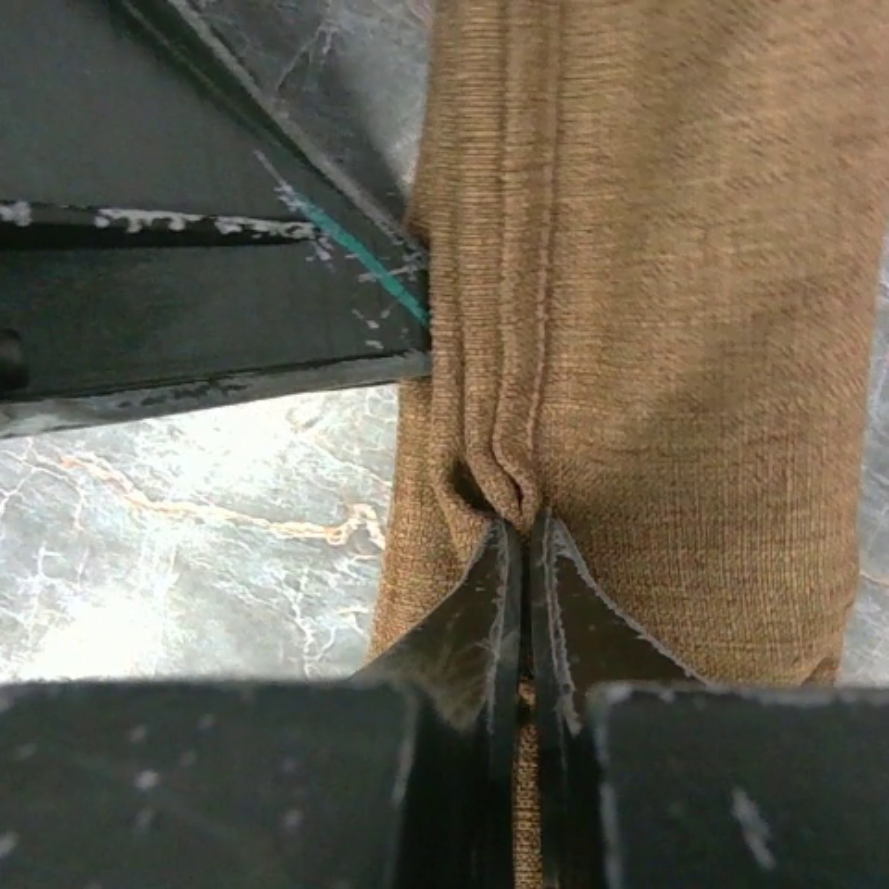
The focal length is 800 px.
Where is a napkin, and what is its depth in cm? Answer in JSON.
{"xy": [665, 278], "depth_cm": 14.3}
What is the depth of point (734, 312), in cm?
14.1
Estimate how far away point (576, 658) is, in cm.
8.4
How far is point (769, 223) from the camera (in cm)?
13.8
